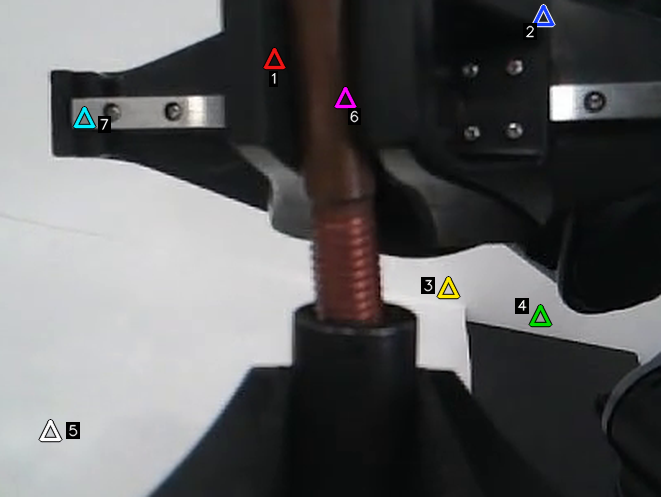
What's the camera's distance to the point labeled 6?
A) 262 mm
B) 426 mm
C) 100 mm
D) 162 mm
C)
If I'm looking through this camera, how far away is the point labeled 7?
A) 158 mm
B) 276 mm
A)
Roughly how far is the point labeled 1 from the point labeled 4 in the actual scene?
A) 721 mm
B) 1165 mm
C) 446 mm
A)
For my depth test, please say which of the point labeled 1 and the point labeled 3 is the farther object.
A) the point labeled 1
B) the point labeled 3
B)
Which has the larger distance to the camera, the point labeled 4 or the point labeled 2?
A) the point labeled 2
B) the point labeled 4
B)
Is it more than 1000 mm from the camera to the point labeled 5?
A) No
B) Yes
A)
